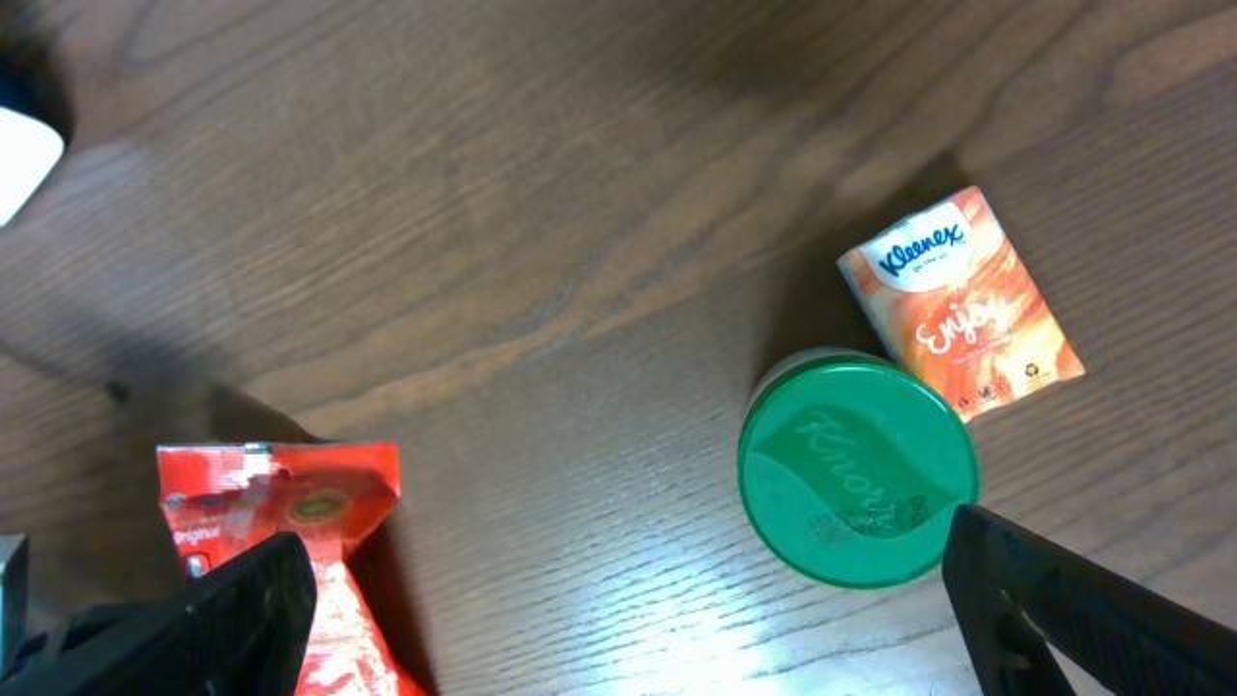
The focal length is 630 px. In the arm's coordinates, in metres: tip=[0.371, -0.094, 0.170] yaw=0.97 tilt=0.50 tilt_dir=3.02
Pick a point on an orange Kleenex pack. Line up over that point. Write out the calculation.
Orange Kleenex pack: at (938, 279)
Spot straight below the gripper: (715, 432)
Gap right in the image ~ 0.079 m
Gap up in the image ~ 0.060 m
Image right, in the arm's axes = (cos(yaw), sin(yaw)) = (cos(0.97), sin(0.97)) = (0.565, 0.825)
Image up, in the arm's axes = (-sin(yaw), cos(yaw)) = (-0.825, 0.565)
Move = gap right * image right + gap up * image up = 0.079 * (0.565, 0.825) + 0.060 * (-0.825, 0.565) = (-0.005, 0.099) m
Target = tip + move = (0.371, -0.094) + (-0.005, 0.099) = (0.366, 0.005) m
Length of the move = sqrt((-0.005)**2 + 0.099**2) = 0.099 m
Lined up before the move (within 0.02 m)? 0.099 >= 0.02, so no
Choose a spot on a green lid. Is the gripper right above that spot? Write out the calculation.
Green lid: at (857, 453)
Spot straight below the gripper: (715, 432)
Gap right in the image ~ 0.045 m
Gap up in the image ~ 0.007 m, after correcting for the viewing angle (in raw pixels, the point is below the landing spot)
Image right, in the arm's axes = (cos(yaw), sin(yaw)) = (cos(0.97), sin(0.97)) = (0.565, 0.825)
Image up, in the arm's axes = (-sin(yaw), cos(yaw)) = (-0.825, 0.565)
Move = gap right * image right + gap up * image up = 0.045 * (0.565, 0.825) + 0.007 * (-0.825, 0.565) = (0.020, 0.041) m
Target = tip + move = (0.371, -0.094) + (0.020, 0.041) = (0.391, -0.053) m
Length of the move = sqrt(0.020**2 + 0.041**2) = 0.046 m
Lined up (within 0.02 m)? 0.046 >= 0.02, so no
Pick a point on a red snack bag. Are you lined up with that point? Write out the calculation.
Red snack bag: at (242, 492)
Spot straight below the gripper: (715, 432)
Gap right in the image ~ -0.231 m
Gap up in the image ~ -0.037 m
Image right, in the arm's axes = (cos(yaw), sin(yaw)) = (cos(0.97), sin(0.97)) = (0.565, 0.825)
Image up, in the arm's axes = (-sin(yaw), cos(yaw)) = (-0.825, 0.565)
Move = gap right * image right + gap up * image up = -0.231 * (0.565, 0.825) + (-0.037) * (-0.825, 0.565) = (-0.100, -0.211) m
Target = tip + move = (0.371, -0.094) + (-0.100, -0.211) = (0.271, -0.305) m
Length of the move = sqrt((-0.100)**2 + (-0.211)**2) = 0.233 m
Lined up (within 0.02 m)? 0.233 >= 0.02, so no
